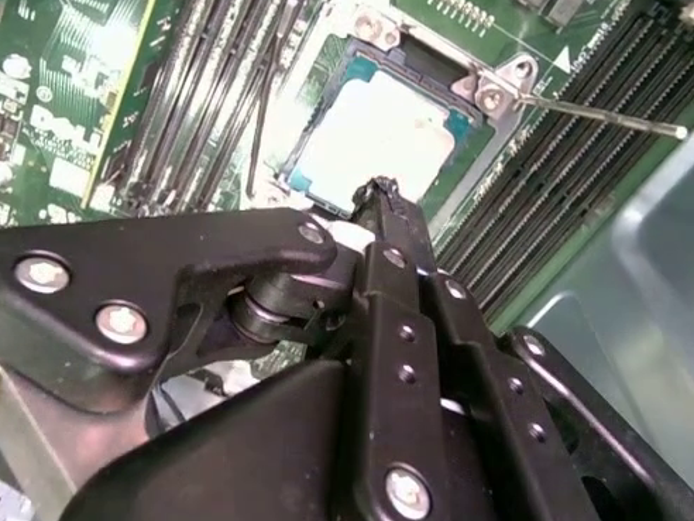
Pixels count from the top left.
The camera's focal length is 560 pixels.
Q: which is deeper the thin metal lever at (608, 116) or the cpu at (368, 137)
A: The cpu is further.
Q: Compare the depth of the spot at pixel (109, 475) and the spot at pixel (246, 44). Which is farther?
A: Looks like the spot at pixel (246, 44).
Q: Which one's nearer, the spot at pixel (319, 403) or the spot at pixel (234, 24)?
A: That would be the spot at pixel (319, 403).
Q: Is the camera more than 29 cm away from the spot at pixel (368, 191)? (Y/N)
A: N.
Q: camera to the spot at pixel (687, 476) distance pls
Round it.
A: Around 14 cm.
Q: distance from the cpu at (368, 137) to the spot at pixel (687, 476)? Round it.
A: Roughly 13 cm in a straight line.
